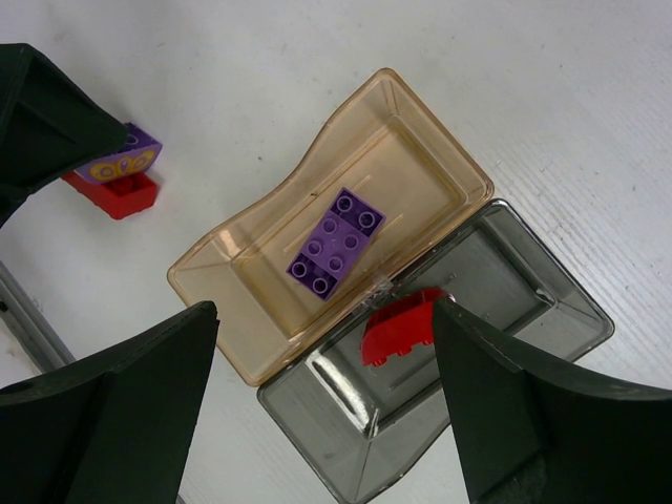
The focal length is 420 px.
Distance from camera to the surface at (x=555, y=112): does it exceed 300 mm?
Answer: No.
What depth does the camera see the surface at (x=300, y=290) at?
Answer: Estimated at 275 mm.
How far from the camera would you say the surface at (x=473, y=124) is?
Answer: The camera is 246 mm from the surface at (x=473, y=124).
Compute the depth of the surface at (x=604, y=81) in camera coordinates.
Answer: The camera is 230 mm from the surface at (x=604, y=81).
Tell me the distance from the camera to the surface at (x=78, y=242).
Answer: Looks like 311 mm.
